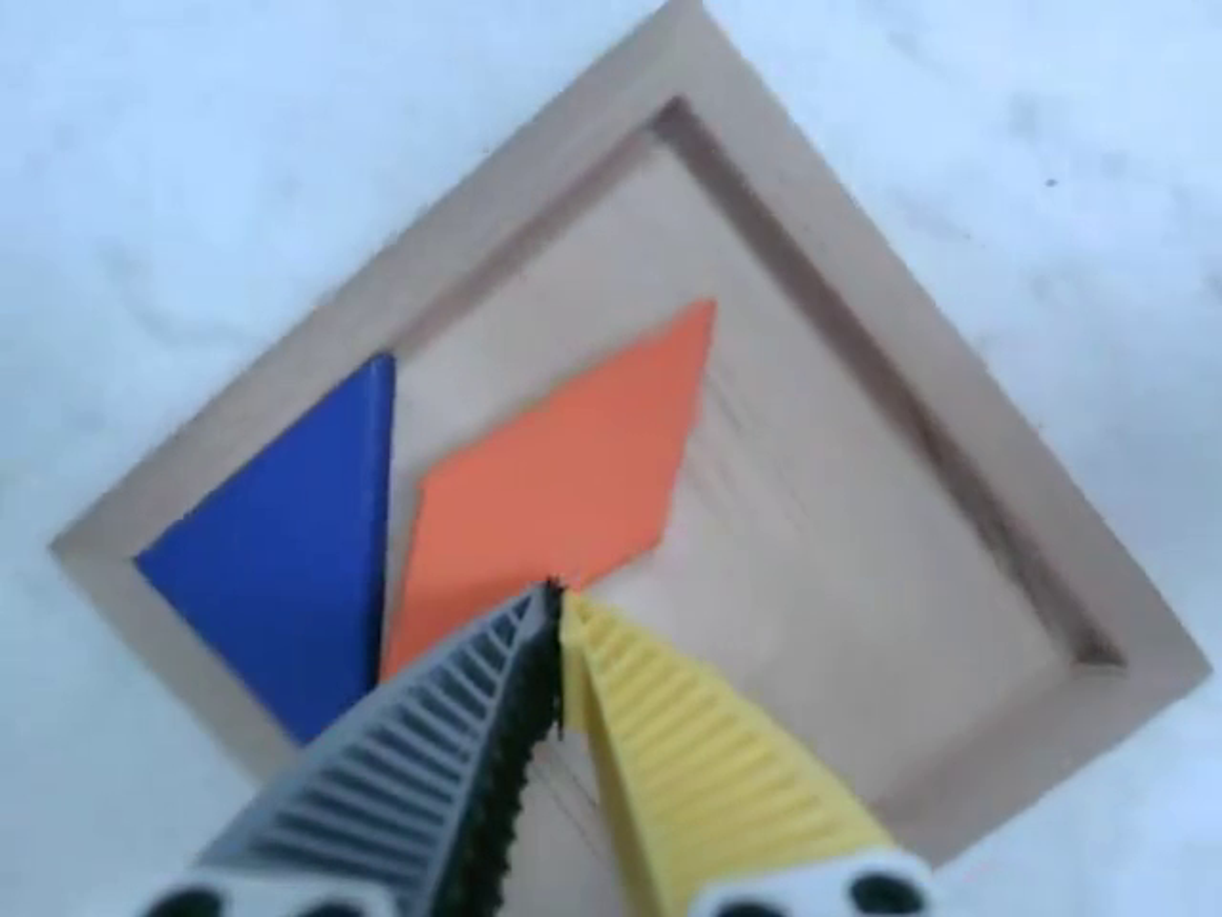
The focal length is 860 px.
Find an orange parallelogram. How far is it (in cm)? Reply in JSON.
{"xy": [564, 469], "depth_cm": 13.0}
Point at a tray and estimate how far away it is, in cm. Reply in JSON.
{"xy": [917, 365], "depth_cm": 12.4}
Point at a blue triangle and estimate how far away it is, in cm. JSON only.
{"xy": [289, 554], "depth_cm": 12.9}
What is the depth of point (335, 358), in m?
0.127
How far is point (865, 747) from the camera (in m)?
0.136
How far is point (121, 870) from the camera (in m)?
0.144
